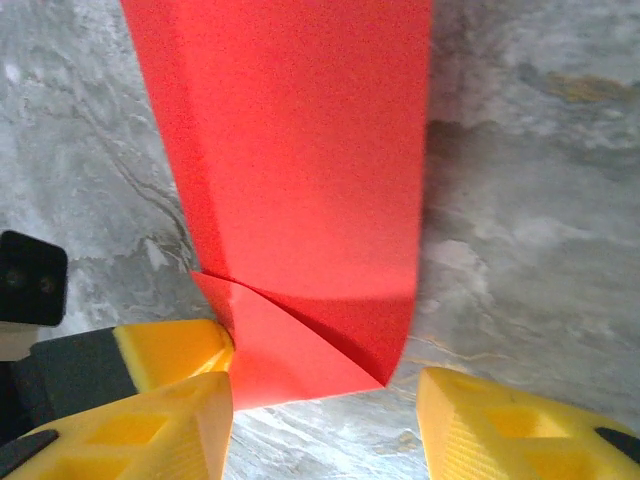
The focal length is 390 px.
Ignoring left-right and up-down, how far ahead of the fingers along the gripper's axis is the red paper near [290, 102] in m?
0.031
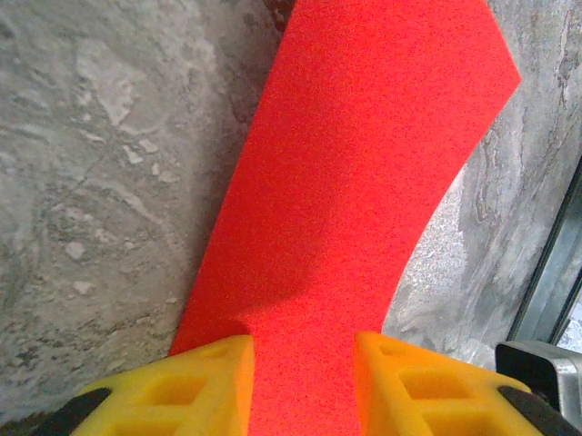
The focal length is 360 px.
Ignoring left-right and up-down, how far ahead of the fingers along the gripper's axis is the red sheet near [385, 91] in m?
0.027
